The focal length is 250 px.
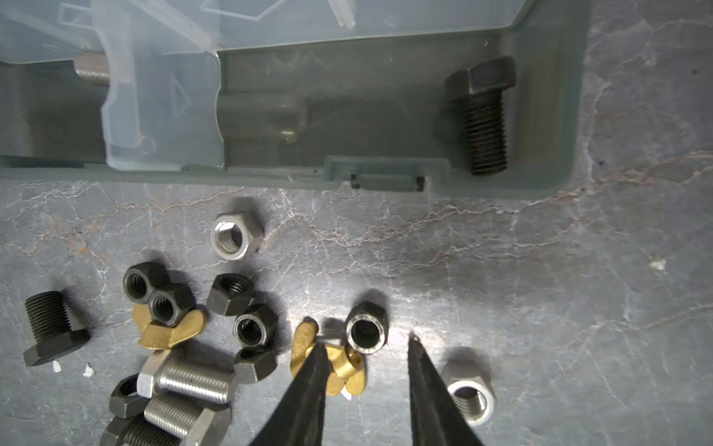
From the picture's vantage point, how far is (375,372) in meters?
0.14

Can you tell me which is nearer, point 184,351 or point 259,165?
point 259,165

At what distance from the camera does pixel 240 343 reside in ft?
0.47

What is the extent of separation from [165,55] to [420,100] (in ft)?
0.37

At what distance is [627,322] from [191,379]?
0.760 ft

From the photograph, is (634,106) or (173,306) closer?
(634,106)

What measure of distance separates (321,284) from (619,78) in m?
0.16

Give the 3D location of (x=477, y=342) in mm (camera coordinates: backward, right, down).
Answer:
(-130, 61, 60)

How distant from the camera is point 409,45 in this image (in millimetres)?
118

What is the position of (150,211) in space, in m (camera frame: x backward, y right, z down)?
(-0.158, -0.132, -0.004)

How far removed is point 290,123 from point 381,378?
14.1 cm

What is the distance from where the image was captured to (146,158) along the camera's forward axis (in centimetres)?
10.0

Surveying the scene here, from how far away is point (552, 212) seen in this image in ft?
0.38

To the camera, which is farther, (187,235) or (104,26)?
(187,235)

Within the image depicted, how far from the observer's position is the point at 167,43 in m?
0.11

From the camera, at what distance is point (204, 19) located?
0.11 metres

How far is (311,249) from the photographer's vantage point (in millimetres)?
141
